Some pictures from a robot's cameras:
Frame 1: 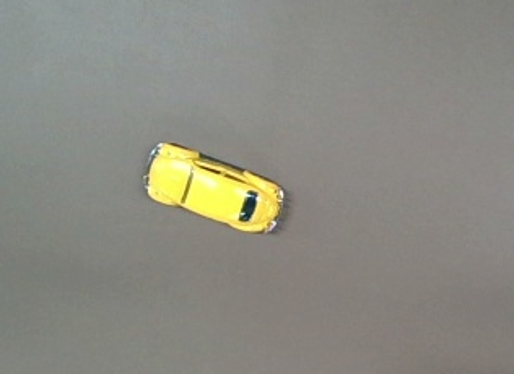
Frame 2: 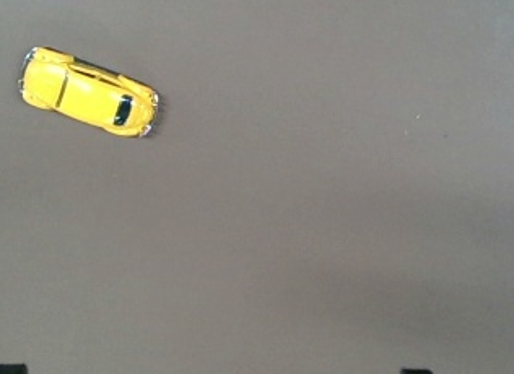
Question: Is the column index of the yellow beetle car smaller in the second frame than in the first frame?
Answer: Yes.

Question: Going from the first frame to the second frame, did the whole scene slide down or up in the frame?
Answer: Up.

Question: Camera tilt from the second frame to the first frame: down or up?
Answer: Up.

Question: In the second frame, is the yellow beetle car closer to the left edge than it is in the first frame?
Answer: Yes.

